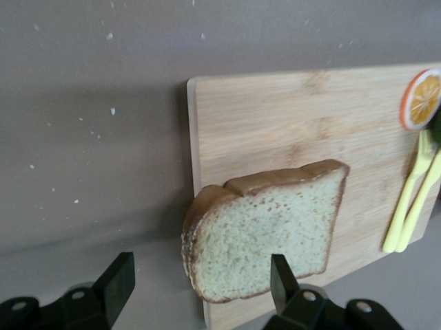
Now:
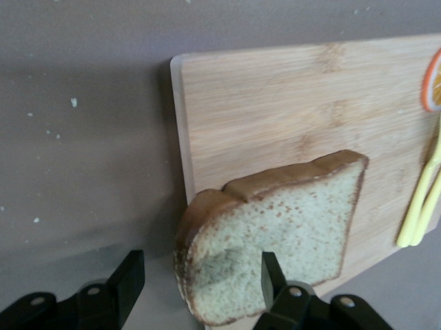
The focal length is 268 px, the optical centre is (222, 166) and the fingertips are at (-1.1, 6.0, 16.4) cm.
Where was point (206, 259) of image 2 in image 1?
[208, 242]
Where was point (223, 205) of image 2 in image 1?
[223, 197]
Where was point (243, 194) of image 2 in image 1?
[240, 189]
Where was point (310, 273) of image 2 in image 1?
[297, 265]
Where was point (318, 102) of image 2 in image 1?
[306, 118]
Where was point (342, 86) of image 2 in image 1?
[327, 106]
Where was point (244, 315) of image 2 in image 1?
[238, 296]
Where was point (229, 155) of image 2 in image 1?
[231, 158]
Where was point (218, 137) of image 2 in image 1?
[221, 142]
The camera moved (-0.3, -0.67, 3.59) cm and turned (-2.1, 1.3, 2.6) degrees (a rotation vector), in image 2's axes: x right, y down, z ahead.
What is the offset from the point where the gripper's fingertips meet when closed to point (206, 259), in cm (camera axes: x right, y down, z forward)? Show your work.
Match in image 1: (208, 242)
Lens distortion: small
Corrected for the turn = (208, 242) rotated by (2.1, -1.3, -2.6) degrees = (205, 232)
Disparity in y = 232 - 259 = -27 px
Pixels from centre = 232 - 166 = 66 px
Depth = (focal length * move down - pixels from centre * move ahead) / disparity = (268 * (-0.67) - 66 * 3.59) / (-27) = (-179.56 - 236.94) / (-27) = -416.5 / (-27) = 15.4 cm
Right of the camera = (x - centre x) * depth / focal length = (206 - 222) * 15.4 / 268 = -0.9 cm
Down from the camera = (y - centre y) * depth / focal length = (259 - 166) * 15.4 / 268 = 5.3 cm
Offset = (right, down, depth) - fingertips = (-0.9, 5.3, 15.4) - (-1.1, 6.0, 16.4) = (0.2, -0.7, -1.0) cm
Between the fingers? yes
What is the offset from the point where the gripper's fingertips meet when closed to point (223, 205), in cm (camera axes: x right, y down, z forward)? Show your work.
Match in image 1: (223, 197)
Lens distortion: small
Corrected for the turn = (223, 197) rotated by (2.1, -1.3, -2.6) degrees = (218, 187)
Disparity in y = 187 - 205 = -18 px
Pixels from centre = 187 - 166 = 21 px
Depth = (focal length * move down - pixels from centre * move ahead) / disparity = (268 * (-0.67) - 21 * 3.59) / (-18) = (-179.56 - 75.39) / (-18) = -254.95 / (-18) = 14.2 cm
Right of the camera = (x - centre x) * depth / focal length = (223 - 222) * 14.2 / 268 = 0.1 cm
Down from the camera = (y - centre y) * depth / focal length = (205 - 166) * 14.2 / 268 = 2.1 cm
Offset = (right, down, depth) - fingertips = (0.1, 2.1, 14.2) - (-1.1, 6.0, 16.4) = (1.2, -3.9, -2.2) cm
Between the fingers? no
